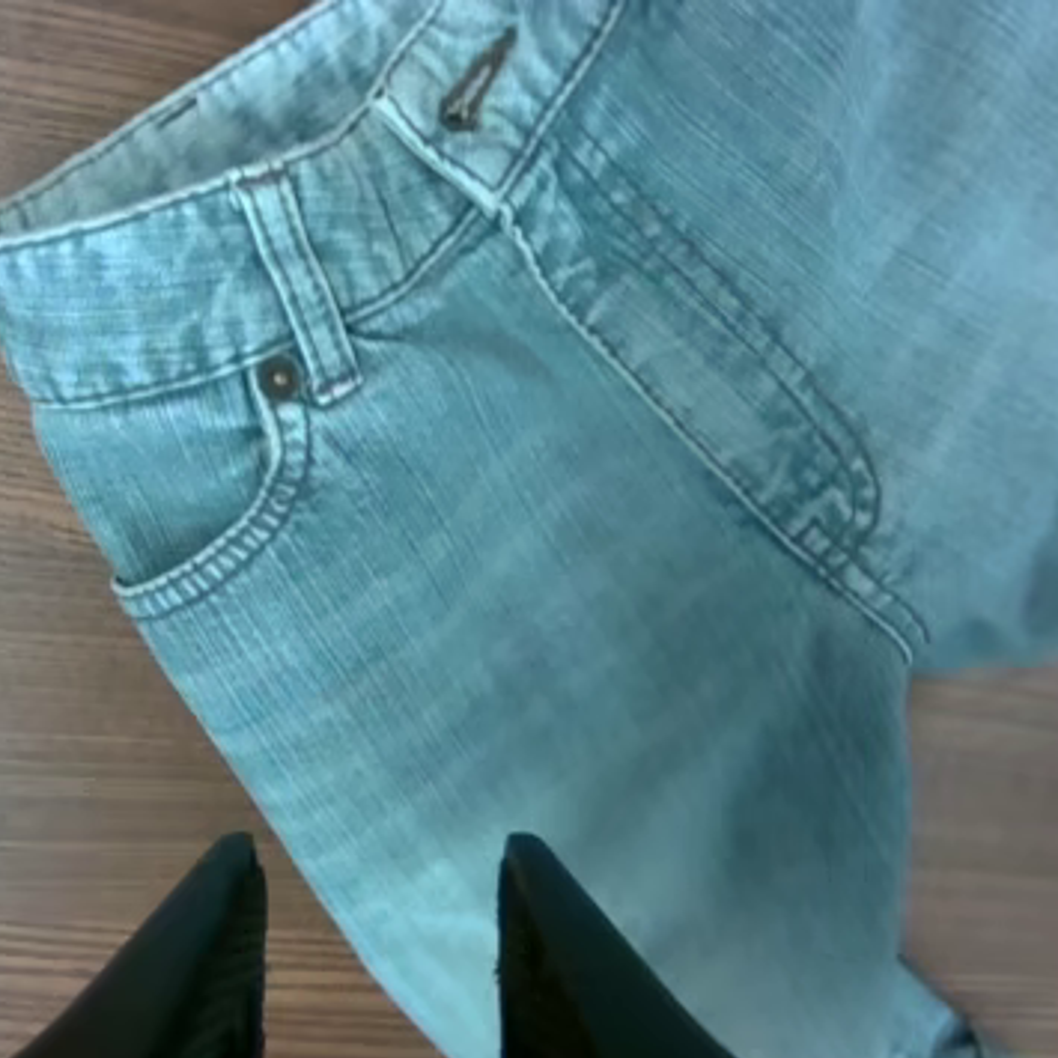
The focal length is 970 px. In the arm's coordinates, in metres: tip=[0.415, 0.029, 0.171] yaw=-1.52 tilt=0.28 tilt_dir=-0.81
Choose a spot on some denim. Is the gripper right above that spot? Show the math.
Denim: pixel (794, 338)
Going straight down, the gripper lands at: (248, 484)
Gap right in the picture ≈ 0.167 m
Gap up in the picture ≈ 0.039 m
Picture right, in the arm's axes = (cos(yaw), sin(yaw)) = (cos(-1.52), sin(-1.52)) = (0.051, -0.999)
Picture up, in the arm's axes = (-sin(yaw), cos(yaw)) = (0.999, 0.051)
Move = gap right × picture right + gap up × picture up = 0.167 × (0.051, -0.999) + 0.039 × (0.999, 0.051) = (0.047, -0.165) m
New position = tip + move = (0.415, 0.029) + (0.047, -0.165) = (0.462, -0.136) m
Distance to move = √(0.047² + (-0.165)²) = 0.172 m
Lined up (within 0.02 m)? 0.172 ≥ 0.02, so no
